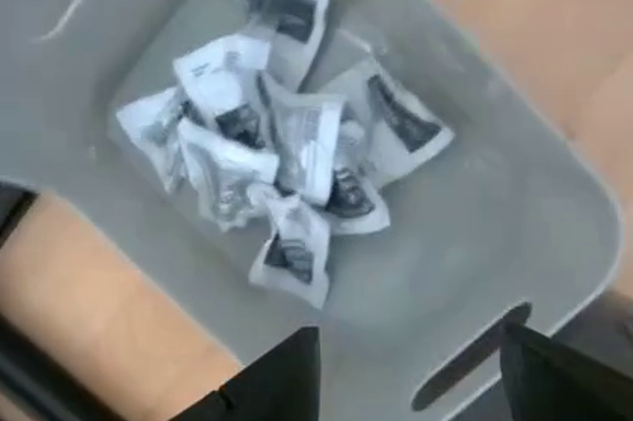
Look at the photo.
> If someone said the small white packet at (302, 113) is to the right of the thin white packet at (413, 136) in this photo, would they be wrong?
yes
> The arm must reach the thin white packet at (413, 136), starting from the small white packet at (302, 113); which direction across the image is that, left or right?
right
